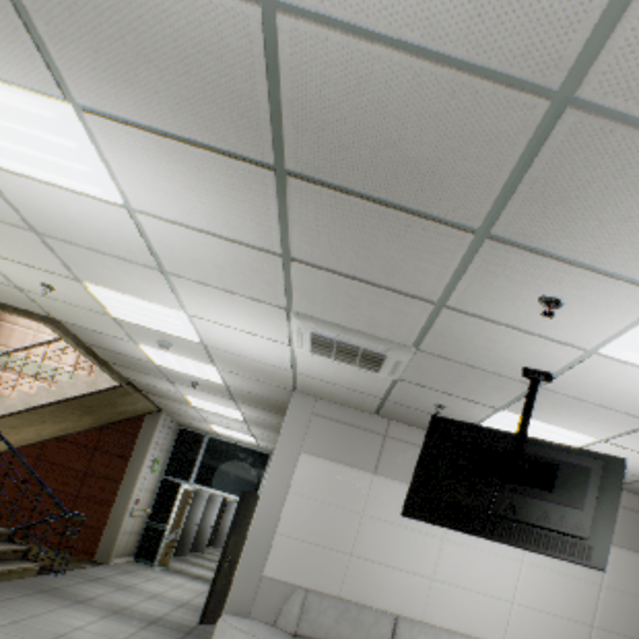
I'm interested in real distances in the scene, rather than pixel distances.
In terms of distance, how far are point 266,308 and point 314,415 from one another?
116 inches

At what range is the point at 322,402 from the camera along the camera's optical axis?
7965 mm

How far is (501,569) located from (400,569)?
47.9 inches

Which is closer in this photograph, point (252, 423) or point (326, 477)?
point (326, 477)

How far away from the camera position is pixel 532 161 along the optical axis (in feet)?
8.51

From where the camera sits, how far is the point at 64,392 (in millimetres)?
11276

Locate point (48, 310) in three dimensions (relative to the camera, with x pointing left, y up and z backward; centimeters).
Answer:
(307, 4, -788)

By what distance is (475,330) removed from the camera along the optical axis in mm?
4346

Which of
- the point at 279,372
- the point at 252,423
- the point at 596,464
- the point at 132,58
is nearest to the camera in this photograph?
the point at 132,58

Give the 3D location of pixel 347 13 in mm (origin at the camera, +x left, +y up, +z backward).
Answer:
(-98, 936, -2238)

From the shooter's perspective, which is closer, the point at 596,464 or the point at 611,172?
the point at 611,172

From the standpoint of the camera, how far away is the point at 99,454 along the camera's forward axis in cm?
1360

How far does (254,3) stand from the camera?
7.73ft

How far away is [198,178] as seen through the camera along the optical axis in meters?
3.61

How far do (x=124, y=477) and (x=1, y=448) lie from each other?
2.38 m

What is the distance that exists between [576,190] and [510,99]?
540mm

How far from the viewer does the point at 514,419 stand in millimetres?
6119

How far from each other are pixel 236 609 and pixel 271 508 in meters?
1.20

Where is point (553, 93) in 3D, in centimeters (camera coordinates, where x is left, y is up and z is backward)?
(-78, 72, -226)

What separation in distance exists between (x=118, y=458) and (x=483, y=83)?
502 inches

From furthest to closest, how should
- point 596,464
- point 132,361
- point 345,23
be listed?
point 132,361
point 596,464
point 345,23

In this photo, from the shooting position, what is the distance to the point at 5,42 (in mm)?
3045
